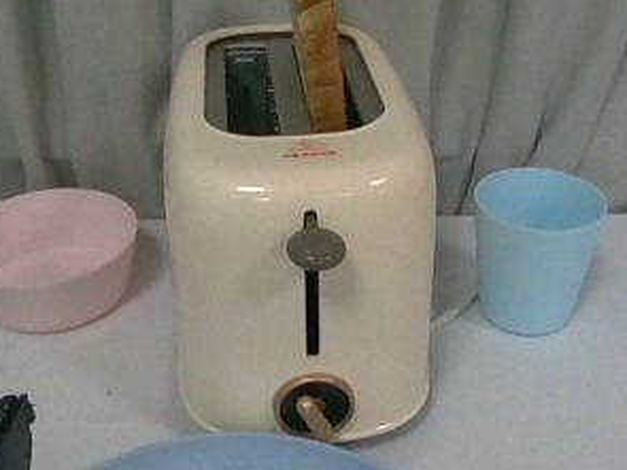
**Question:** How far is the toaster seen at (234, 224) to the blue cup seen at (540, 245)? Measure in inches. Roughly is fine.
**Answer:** ~8 in.

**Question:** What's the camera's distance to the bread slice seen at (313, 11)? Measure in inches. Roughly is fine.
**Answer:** ~16 in.

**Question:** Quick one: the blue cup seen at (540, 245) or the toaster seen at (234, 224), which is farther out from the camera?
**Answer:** The blue cup.

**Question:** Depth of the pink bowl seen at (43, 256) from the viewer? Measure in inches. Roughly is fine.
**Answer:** ~23 in.

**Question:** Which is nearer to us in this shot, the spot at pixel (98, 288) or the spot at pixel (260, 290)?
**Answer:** The spot at pixel (260, 290).

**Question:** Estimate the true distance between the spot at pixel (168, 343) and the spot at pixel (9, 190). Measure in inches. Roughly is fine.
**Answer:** ~8 in.

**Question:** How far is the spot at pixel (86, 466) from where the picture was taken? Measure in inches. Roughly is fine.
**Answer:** ~17 in.

